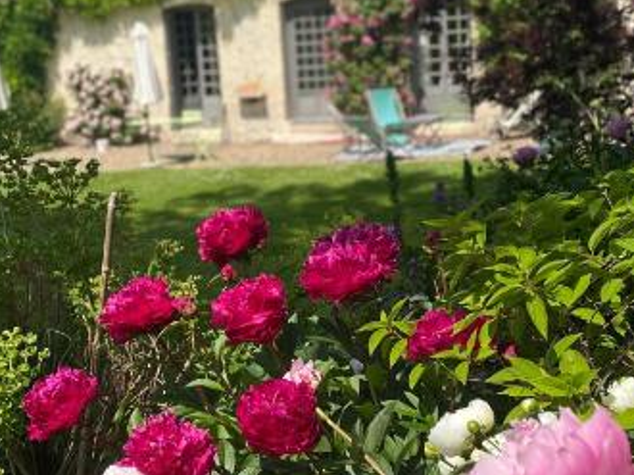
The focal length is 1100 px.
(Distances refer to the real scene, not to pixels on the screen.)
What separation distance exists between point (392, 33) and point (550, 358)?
52.2ft

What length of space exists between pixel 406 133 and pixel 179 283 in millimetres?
13594

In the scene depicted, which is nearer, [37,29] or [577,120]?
[577,120]

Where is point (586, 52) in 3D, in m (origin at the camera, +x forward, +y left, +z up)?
(8.10, -1.98, 1.35)

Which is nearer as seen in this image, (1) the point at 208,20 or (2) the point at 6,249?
(2) the point at 6,249

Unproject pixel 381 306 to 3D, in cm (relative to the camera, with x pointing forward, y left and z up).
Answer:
(276, -16, -17)

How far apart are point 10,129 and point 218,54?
15.5 metres

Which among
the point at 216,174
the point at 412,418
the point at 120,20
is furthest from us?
the point at 120,20

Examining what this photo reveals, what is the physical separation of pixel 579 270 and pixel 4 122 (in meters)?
2.11

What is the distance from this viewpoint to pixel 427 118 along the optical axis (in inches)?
629

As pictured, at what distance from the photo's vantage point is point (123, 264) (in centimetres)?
346

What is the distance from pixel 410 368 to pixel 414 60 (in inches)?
625

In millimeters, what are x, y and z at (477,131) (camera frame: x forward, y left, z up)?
(17132, -2490, 1643)

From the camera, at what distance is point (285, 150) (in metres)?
16.7

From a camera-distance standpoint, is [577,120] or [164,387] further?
[577,120]

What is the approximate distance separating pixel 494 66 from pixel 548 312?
6.28 m

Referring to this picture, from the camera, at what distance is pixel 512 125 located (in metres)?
16.1

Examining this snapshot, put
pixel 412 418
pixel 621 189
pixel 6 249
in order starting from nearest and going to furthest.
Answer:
pixel 412 418
pixel 621 189
pixel 6 249

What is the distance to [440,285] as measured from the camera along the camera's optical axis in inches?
117

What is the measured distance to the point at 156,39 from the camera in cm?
1881

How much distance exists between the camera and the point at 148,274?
128 inches

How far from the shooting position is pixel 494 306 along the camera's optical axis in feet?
7.38

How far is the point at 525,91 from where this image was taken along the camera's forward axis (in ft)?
27.0
